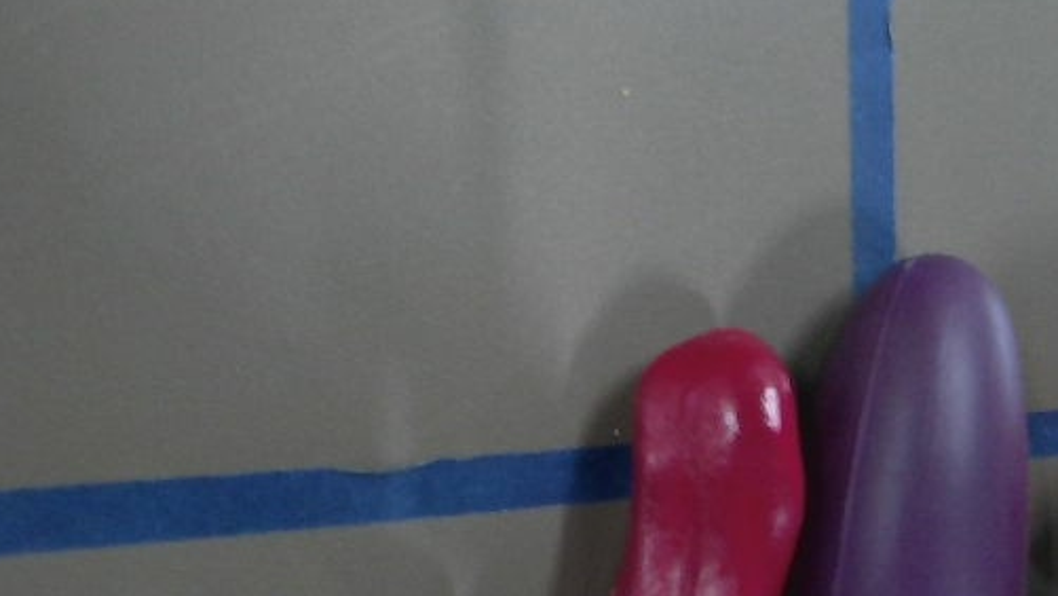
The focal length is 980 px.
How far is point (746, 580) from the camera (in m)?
0.156
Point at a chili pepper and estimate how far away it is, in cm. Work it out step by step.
Location: (716, 495)
Edge pixels: (631, 526), (793, 554)
Size in pixels = √((793 - 631)² + (554 - 526)²) = 164 px
Physical size ≈ 2.6 cm
Depth = focal length × physical size / size in pixels = 980 × 2.6 / 164 = 15.5 cm
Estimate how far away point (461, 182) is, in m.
0.166
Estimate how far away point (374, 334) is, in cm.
16.2
